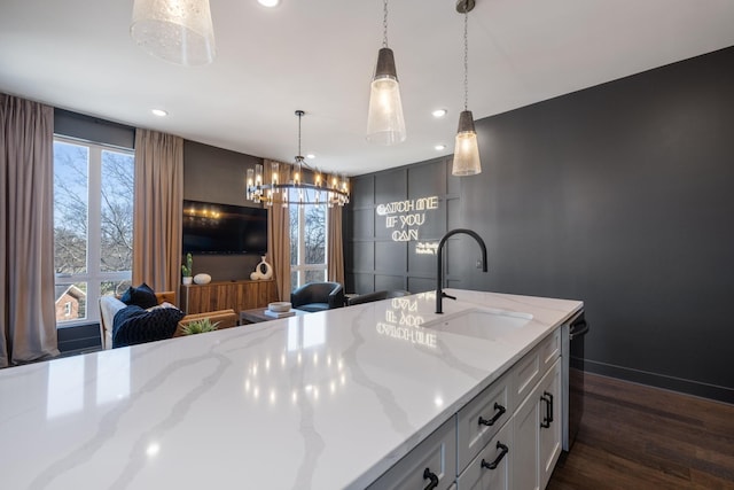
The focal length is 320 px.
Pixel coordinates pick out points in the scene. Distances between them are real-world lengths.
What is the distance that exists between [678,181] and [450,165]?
9.96ft

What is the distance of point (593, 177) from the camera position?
3.13m

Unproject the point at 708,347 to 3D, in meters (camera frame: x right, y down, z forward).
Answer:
(2.78, 0.83, 2.60)

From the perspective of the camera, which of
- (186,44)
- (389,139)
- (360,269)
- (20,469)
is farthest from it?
(360,269)

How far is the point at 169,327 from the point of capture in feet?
7.39

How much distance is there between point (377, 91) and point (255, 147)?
406cm

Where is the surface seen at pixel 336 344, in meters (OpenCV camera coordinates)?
(-0.11, 0.37, 1.17)

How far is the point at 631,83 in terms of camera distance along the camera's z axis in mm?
2949

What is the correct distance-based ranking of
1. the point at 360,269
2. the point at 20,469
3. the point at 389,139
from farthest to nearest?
the point at 360,269 > the point at 389,139 > the point at 20,469

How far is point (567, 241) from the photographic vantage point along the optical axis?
326 centimetres

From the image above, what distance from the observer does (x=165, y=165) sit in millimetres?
4367

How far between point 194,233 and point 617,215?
5.20 m

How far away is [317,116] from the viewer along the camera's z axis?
3826 mm

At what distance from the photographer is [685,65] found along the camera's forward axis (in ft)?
8.91

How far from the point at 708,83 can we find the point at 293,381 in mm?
3895

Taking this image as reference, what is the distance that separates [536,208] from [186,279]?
180 inches

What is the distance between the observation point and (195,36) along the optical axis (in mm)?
1075

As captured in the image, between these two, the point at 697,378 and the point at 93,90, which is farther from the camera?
the point at 93,90

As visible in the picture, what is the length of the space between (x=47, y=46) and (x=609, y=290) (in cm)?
528

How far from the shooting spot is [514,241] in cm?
360

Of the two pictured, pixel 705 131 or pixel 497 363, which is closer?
pixel 497 363

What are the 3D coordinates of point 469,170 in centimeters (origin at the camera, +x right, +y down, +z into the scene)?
(67, -49, 207)

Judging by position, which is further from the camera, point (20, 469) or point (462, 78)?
point (462, 78)
